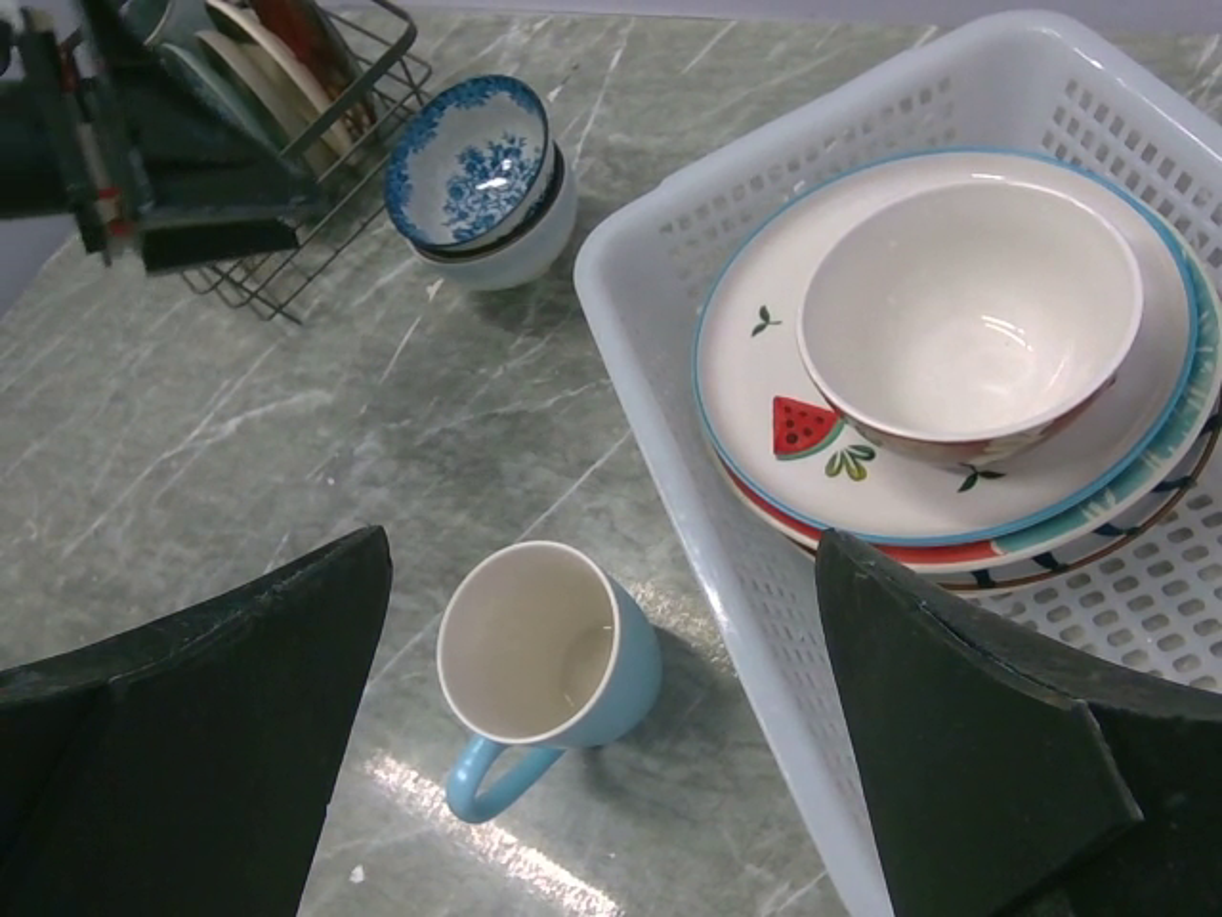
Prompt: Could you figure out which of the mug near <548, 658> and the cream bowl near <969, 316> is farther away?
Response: The mug

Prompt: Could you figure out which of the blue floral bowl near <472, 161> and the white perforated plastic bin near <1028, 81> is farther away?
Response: The blue floral bowl

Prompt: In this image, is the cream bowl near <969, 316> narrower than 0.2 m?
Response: Yes

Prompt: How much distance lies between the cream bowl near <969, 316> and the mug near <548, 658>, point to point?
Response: 0.252 m

